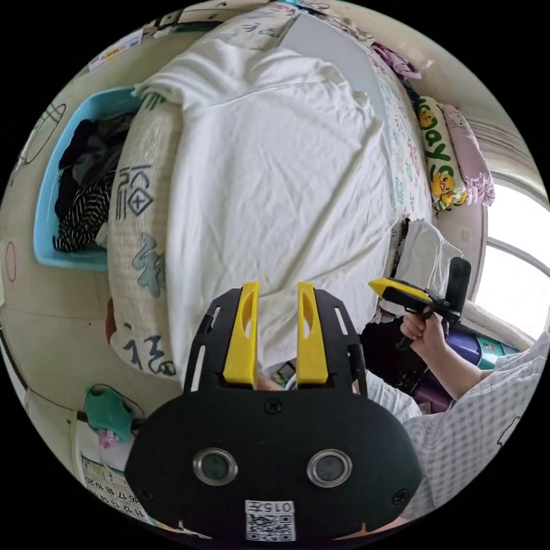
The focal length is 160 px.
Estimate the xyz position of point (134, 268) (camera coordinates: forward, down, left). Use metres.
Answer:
(0.171, -0.015, 0.197)

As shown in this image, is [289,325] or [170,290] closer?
[170,290]

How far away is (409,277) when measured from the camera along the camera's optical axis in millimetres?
506

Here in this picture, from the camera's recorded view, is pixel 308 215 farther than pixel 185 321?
Yes

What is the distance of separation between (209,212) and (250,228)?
0.209 ft

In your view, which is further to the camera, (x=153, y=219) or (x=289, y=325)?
(x=289, y=325)

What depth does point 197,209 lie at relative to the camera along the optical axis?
185mm

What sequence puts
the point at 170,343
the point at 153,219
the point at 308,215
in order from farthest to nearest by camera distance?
the point at 308,215
the point at 170,343
the point at 153,219

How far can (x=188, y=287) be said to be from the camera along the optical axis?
0.204 meters

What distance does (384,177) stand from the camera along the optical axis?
0.369m

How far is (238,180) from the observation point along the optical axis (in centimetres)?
19.8

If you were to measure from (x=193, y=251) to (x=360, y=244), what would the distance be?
1.219 feet

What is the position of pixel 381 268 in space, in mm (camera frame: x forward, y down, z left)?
(474, -39, -351)

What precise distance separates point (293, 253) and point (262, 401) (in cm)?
24.7

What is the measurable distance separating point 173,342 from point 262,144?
331mm

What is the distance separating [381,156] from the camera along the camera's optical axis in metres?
0.340

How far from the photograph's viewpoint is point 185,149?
0.482 feet

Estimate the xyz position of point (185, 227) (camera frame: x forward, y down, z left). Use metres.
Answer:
(0.181, -0.067, 0.116)

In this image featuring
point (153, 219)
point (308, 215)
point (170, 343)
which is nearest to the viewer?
point (153, 219)

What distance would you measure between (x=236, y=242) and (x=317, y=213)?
0.522 feet

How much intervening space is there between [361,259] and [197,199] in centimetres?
39.6

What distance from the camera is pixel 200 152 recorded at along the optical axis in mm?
159

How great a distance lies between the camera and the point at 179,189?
0.161 meters
